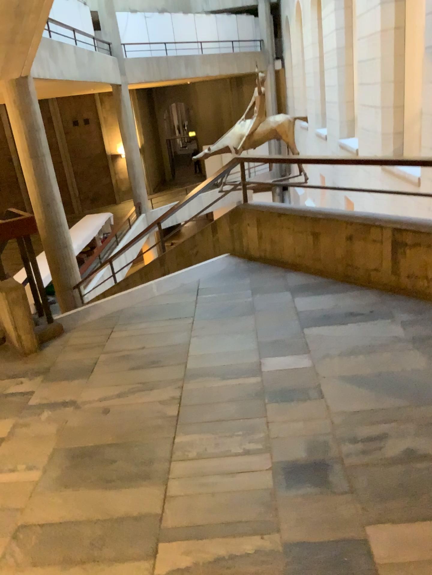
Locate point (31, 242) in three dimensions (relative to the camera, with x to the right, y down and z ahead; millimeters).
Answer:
(-1251, -264, 3281)

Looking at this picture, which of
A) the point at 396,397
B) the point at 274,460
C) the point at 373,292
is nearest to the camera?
the point at 274,460

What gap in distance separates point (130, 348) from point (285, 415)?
4.20 ft

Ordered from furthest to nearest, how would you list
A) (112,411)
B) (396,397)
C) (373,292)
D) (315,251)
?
(315,251)
(373,292)
(112,411)
(396,397)

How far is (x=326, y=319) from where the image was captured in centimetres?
324

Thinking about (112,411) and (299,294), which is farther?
(299,294)

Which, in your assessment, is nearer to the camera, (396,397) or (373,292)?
(396,397)

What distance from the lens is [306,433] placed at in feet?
7.29

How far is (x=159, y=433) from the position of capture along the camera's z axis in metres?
2.36

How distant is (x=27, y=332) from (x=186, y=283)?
1.44 metres

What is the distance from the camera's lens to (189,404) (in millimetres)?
2562

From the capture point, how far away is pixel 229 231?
483cm

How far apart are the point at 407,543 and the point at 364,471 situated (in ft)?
1.14

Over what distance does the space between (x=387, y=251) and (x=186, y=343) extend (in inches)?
63.2

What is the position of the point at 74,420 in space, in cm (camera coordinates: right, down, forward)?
(-75, 74, 256)

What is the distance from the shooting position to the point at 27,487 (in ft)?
7.04

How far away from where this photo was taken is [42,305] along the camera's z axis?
3.46 meters

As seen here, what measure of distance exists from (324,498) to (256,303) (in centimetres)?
191

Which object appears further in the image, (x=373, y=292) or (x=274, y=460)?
(x=373, y=292)

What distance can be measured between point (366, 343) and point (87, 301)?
7.70ft

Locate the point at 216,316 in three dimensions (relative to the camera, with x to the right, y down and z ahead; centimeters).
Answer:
(1, 26, 351)

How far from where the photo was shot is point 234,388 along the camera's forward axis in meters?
2.64

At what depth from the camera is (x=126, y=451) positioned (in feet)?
7.45
